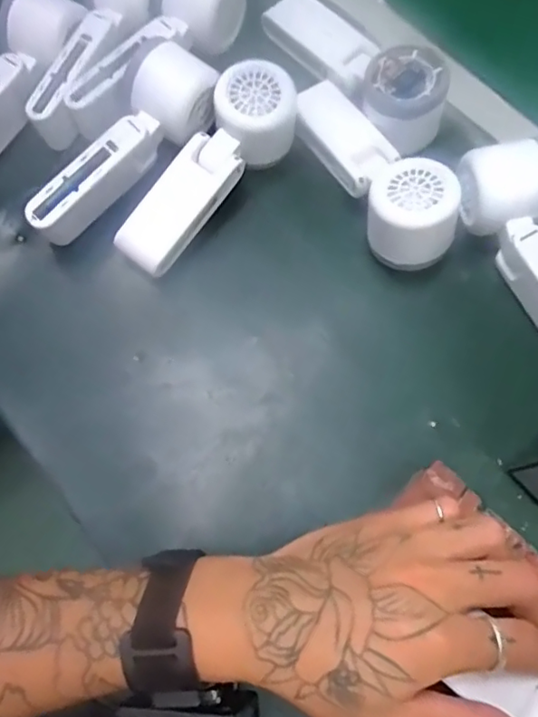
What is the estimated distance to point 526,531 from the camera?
344mm

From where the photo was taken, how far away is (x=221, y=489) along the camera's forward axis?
0.351 metres

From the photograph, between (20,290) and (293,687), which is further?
(20,290)

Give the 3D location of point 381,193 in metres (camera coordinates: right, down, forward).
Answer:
(0.072, -0.106, 0.356)

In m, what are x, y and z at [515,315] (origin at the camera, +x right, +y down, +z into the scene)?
(0.169, -0.029, 0.379)

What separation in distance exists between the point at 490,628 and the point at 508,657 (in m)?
0.015

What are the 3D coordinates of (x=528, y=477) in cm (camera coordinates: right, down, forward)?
(16.2, 7.4, 34.5)

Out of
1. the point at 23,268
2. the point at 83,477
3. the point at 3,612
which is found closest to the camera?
the point at 3,612

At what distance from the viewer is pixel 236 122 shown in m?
0.379

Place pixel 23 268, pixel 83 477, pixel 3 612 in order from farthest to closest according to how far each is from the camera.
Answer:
pixel 23 268 > pixel 83 477 > pixel 3 612

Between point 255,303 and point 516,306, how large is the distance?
0.179m

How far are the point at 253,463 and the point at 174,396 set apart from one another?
2.73 inches

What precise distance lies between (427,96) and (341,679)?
355 mm

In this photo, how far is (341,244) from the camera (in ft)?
1.336

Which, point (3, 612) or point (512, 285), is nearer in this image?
point (3, 612)

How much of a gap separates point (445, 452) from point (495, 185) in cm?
17.5

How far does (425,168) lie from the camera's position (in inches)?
14.22

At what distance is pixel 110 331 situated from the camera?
38.5 centimetres

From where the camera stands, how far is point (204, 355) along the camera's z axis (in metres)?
0.380

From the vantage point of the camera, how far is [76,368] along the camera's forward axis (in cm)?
37.4

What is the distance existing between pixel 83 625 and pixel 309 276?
10.21 inches

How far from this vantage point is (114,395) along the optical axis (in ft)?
1.213
